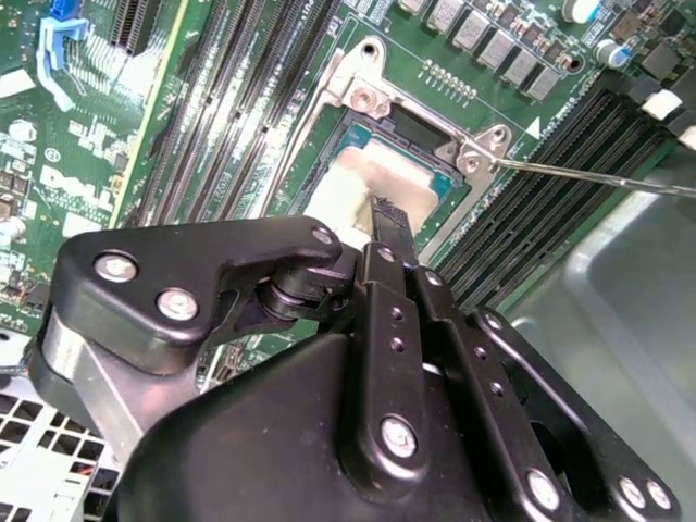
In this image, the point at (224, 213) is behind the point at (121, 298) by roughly 102 millimetres.
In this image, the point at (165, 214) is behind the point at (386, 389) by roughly 96 millimetres.
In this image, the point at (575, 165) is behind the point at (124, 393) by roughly 96 millimetres.
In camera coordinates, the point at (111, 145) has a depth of 153 millimetres.
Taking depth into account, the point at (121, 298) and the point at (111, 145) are 111 millimetres apart.
